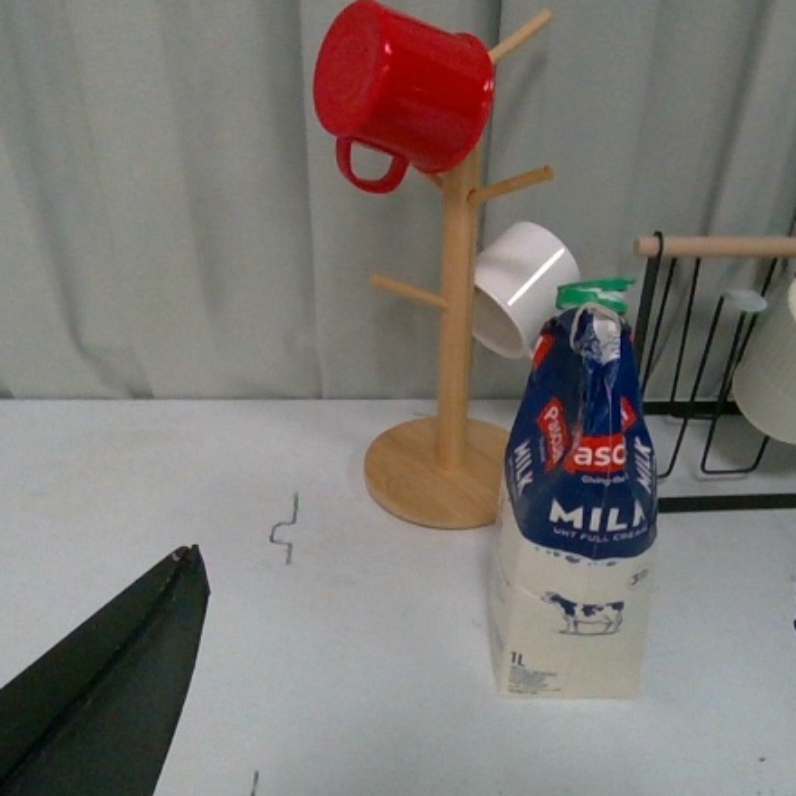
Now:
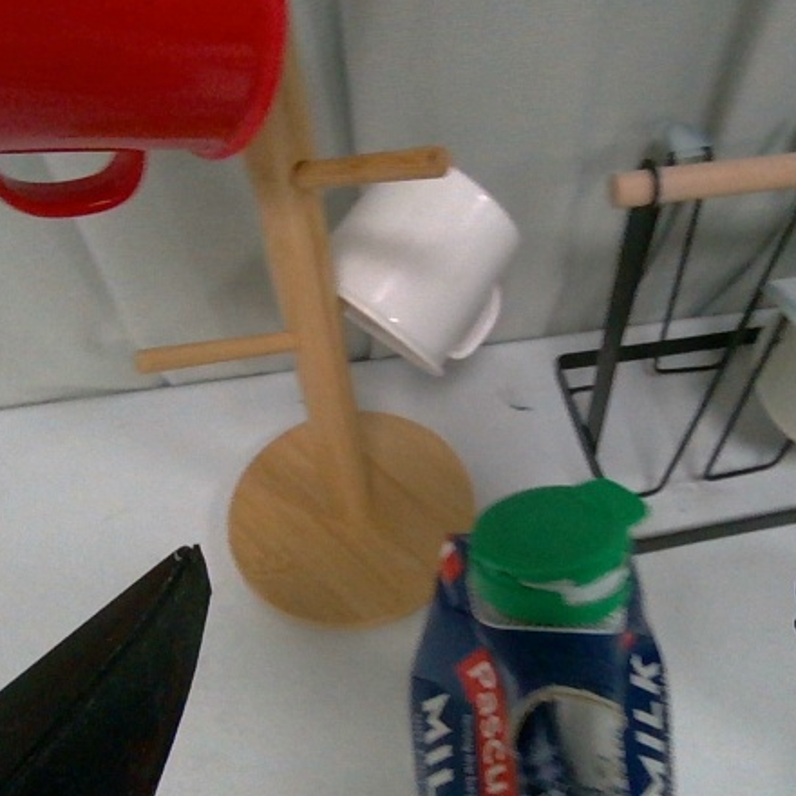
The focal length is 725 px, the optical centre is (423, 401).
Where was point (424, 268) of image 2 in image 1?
[523, 275]
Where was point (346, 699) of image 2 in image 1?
[440, 564]
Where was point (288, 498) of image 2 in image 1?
[407, 453]
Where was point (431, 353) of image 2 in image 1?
[525, 332]
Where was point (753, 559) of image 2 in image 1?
[736, 525]
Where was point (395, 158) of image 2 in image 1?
[526, 175]
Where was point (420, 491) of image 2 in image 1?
[499, 458]
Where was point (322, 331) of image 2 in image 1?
[463, 298]
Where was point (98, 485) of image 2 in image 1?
[272, 442]
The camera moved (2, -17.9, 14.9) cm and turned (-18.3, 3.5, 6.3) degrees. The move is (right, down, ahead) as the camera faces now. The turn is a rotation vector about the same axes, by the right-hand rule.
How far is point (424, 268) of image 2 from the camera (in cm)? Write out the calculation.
Same point in image 1: (523, 275)
Lens distortion: small
Corrected for the turn = (523, 275) rotated by (18.3, -3.5, -6.3) degrees = (457, 6)
Parallax in y = 6 - 268 = -262 px
Pixels from centre = 6 - 401 = -395 px
Depth = (focal length * move down - pixels from centre * move ahead) / parallax = (725 * (-17.9) - (-395) * 14.9) / (-262) = (-12977.5 - (-5885.5)) / (-262) = -7092 / (-262) = 27.1 cm
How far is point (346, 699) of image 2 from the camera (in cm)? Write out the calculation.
Same point in image 1: (440, 564)
Lens distortion: small
Corrected for the turn = (440, 564) rotated by (18.3, -3.5, -6.3) degrees = (400, 330)
Parallax in y = 330 - 699 = -369 px
Pixels from centre = 330 - 401 = -71 px
Depth = (focal length * move down - pixels from centre * move ahead) / parallax = (725 * (-17.9) - (-71) * 14.9) / (-369) = (-12977.5 - (-1057.9)) / (-369) = -11919.6 / (-369) = 32.3 cm
